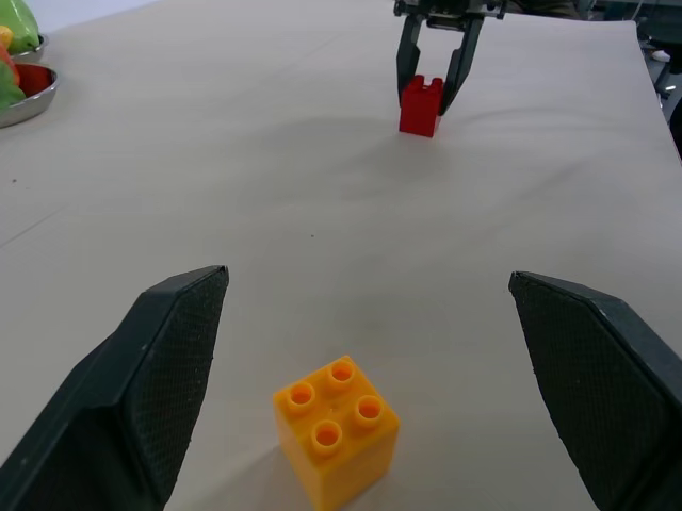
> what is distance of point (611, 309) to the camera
7.2 cm
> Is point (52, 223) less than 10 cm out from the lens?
no
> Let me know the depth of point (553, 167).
32.6 cm
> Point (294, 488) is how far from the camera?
15.1 cm
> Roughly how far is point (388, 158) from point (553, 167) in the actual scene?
12.9 cm
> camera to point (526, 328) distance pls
9.5 cm
